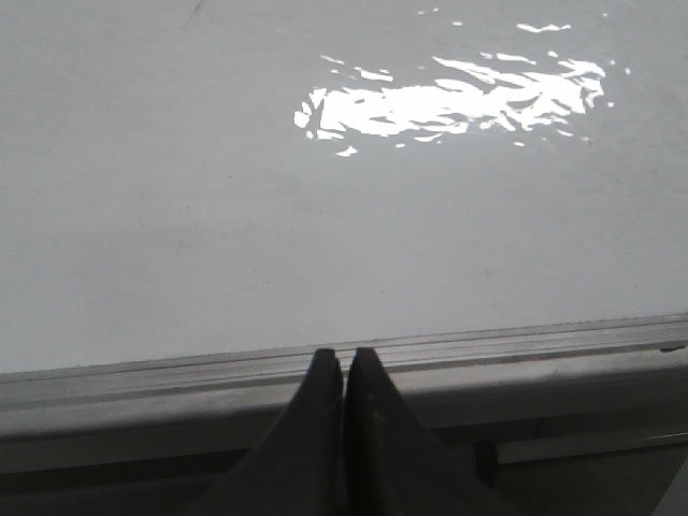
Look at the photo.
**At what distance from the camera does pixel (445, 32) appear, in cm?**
20.0 centimetres

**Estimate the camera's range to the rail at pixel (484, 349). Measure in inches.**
6.7 inches

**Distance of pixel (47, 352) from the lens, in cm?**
16.0 centimetres

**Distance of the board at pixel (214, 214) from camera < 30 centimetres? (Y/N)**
Y

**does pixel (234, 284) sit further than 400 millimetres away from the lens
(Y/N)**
N

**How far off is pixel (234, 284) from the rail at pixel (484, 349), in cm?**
8.3 centimetres

